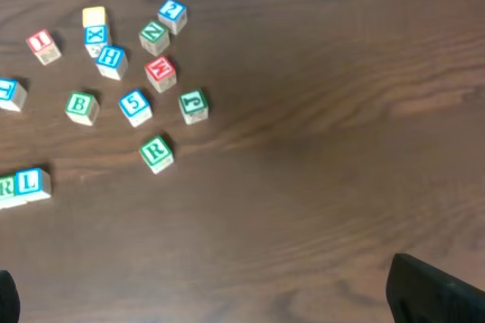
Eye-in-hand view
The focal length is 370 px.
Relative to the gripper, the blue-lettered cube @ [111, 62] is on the left.
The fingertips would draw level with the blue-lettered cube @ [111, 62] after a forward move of 41.4 cm.
